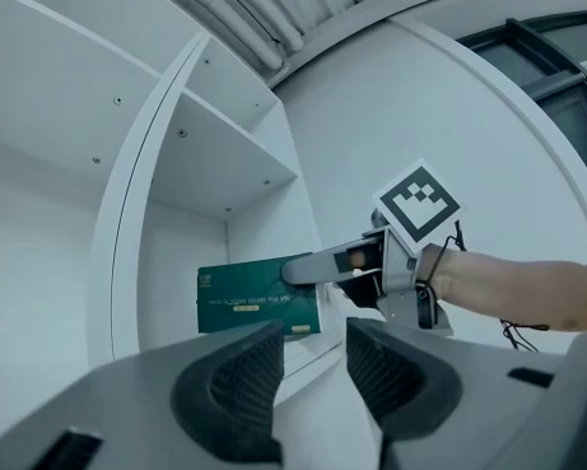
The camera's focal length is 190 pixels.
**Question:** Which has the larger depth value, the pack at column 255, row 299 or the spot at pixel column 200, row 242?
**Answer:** spot at pixel column 200, row 242

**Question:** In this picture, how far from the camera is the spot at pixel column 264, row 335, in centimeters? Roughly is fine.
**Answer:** 8

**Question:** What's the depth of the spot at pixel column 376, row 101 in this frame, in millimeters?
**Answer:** 720

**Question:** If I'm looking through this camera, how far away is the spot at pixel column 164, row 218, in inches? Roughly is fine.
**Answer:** 15

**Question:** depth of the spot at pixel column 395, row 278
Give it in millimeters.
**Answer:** 144

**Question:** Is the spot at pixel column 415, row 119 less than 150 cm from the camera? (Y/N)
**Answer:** Y.

